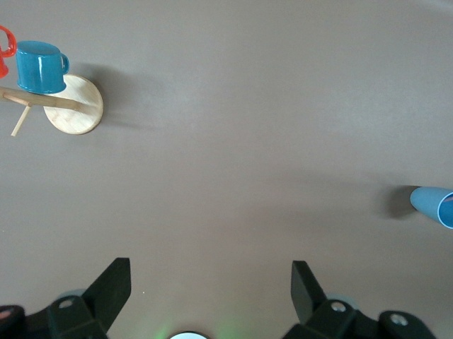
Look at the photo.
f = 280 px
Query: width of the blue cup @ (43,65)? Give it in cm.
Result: 8.3
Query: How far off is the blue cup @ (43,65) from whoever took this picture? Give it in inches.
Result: 18.1
